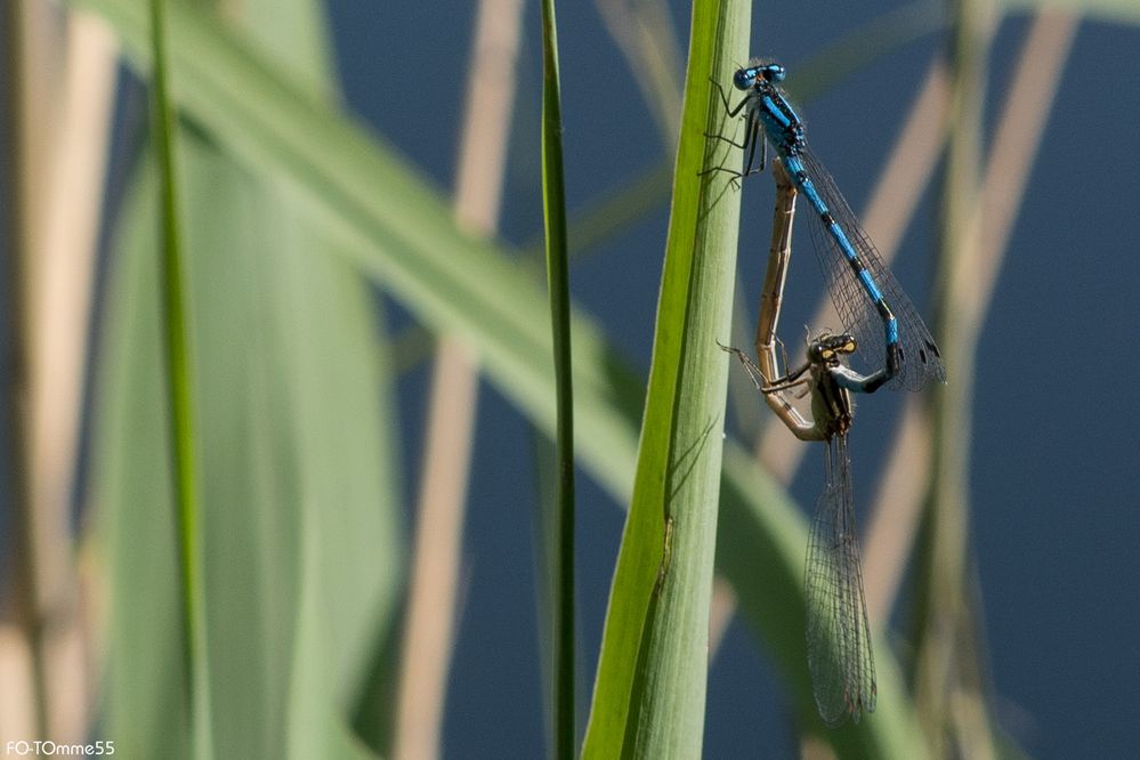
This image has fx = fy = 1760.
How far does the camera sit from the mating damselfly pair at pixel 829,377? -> 5.0 inches
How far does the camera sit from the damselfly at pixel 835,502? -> 5.1 inches
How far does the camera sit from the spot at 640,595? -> 3.4 inches
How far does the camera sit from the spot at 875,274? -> 5.4 inches
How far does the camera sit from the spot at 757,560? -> 4.2 inches
